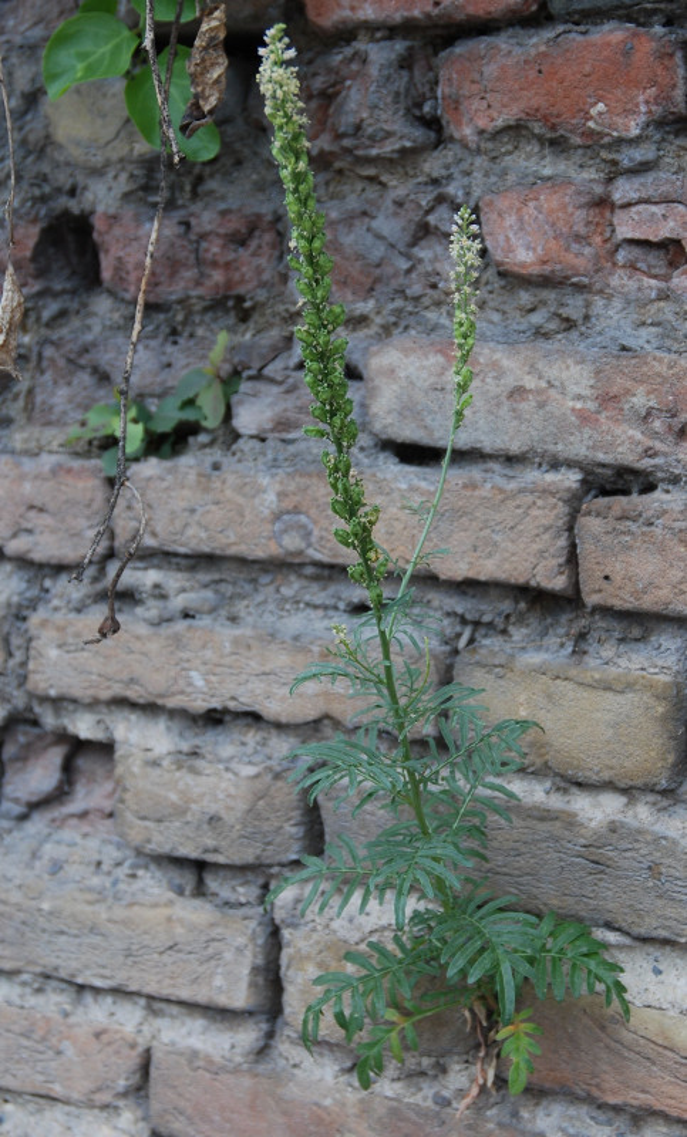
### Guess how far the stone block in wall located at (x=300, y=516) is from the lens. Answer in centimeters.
That's 103.4 centimeters.

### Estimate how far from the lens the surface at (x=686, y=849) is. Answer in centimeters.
I'd estimate 95.8 centimeters.

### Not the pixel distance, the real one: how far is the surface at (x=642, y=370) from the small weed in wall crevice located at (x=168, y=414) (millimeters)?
approx 300 millimeters

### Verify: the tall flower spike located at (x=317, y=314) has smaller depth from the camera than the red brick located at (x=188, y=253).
Yes

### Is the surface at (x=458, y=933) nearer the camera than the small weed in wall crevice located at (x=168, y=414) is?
Yes

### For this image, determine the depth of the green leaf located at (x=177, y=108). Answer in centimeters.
It's roughly 102.7 centimeters from the lens.

